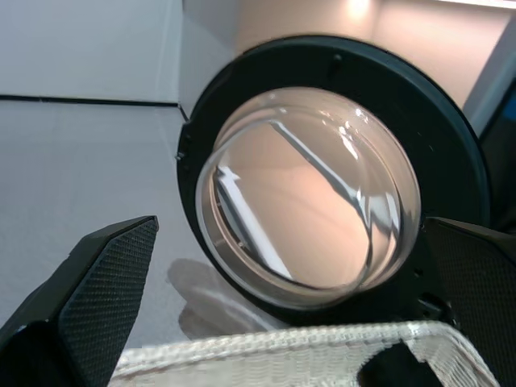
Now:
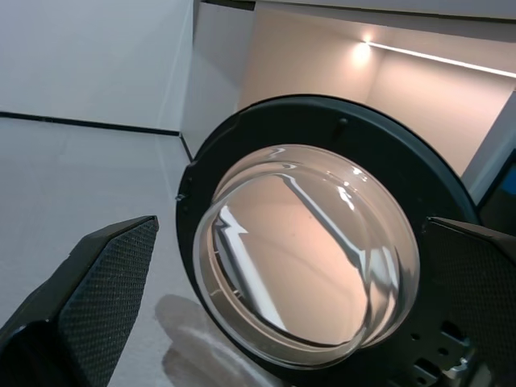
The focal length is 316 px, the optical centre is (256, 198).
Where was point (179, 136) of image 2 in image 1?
[178, 107]
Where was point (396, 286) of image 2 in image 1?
[397, 226]
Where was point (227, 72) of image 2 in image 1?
[221, 33]
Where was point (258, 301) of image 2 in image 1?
[261, 250]
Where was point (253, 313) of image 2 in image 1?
[258, 263]
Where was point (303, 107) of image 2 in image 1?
[296, 48]
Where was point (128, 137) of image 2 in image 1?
[127, 111]
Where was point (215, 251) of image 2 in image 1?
[217, 204]
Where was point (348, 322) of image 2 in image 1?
[350, 263]
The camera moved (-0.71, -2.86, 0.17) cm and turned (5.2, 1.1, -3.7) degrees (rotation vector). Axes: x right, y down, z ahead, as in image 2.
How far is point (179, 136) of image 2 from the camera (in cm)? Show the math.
In image 1: (178, 107)
Lens distortion: small
With the camera's turn undone = (178, 107) rotated by (-5.2, -1.1, 3.7) degrees = (178, 132)
Disparity in y = 132 - 136 = -4 px, too small to triangulate
Depth ≈ 185.8 cm
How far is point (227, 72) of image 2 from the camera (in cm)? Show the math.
In image 1: (221, 33)
Lens distortion: small
With the camera's turn undone = (221, 33) rotated by (-5.2, -1.1, 3.7) degrees = (226, 66)
Disparity in y = 66 - 72 = -6 px, too small to triangulate
Depth ≈ 111.3 cm
